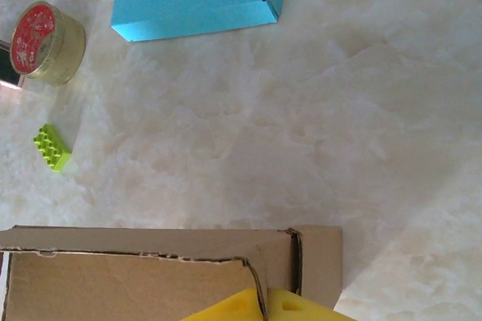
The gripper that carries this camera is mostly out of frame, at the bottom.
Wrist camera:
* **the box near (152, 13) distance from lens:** 330 mm
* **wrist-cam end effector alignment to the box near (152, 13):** 112 mm left and 90 mm up
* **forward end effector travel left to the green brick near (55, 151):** 317 mm
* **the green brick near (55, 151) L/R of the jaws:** Left
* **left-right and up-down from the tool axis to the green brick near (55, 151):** 262 mm left and 65 mm down
